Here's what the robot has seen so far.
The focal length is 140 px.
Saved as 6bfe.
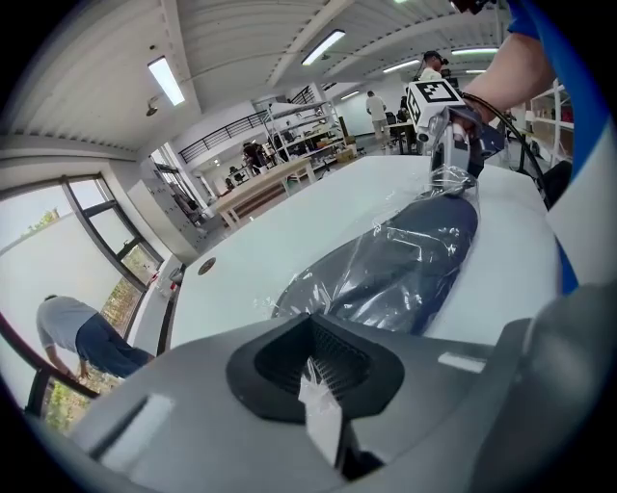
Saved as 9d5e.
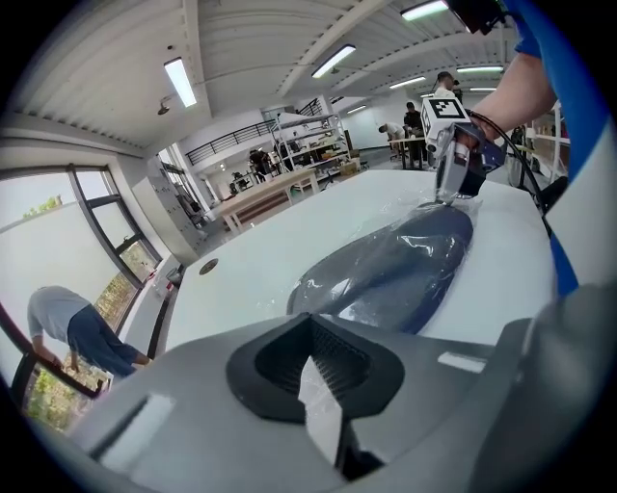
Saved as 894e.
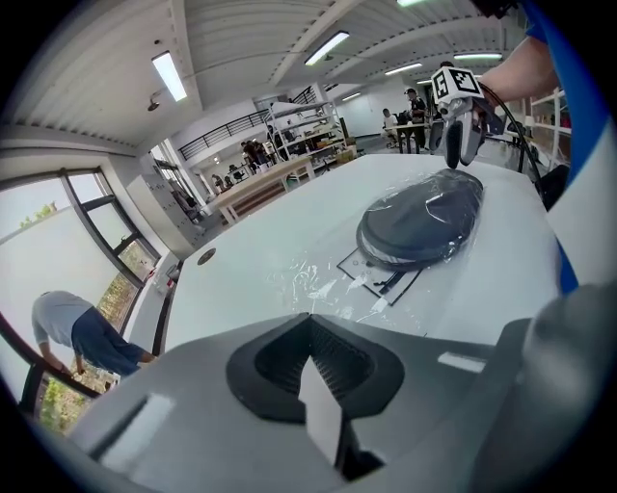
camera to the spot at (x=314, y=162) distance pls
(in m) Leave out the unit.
4.013

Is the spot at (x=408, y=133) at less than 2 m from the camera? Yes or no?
no

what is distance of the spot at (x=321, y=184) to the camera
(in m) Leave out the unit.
0.424

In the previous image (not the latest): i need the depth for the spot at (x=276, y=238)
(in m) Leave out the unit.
0.327

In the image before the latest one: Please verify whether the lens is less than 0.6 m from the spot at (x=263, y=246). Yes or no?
yes

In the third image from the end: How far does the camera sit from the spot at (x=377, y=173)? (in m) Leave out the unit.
0.374

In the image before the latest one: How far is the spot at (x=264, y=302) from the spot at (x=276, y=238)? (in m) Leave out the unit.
0.170

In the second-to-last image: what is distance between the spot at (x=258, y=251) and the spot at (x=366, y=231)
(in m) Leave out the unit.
0.219

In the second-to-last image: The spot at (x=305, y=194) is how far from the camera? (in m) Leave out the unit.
3.789

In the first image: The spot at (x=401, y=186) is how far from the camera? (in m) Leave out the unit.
0.281

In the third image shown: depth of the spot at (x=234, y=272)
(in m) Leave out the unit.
0.232

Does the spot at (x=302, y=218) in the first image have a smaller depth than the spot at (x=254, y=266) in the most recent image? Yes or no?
no

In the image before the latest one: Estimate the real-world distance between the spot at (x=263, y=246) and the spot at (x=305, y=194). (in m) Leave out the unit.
3.733

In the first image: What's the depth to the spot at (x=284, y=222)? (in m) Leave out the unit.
0.336

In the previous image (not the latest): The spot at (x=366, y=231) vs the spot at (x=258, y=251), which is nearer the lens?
spot at (x=366, y=231)

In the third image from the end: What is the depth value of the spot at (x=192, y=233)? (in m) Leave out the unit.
2.809

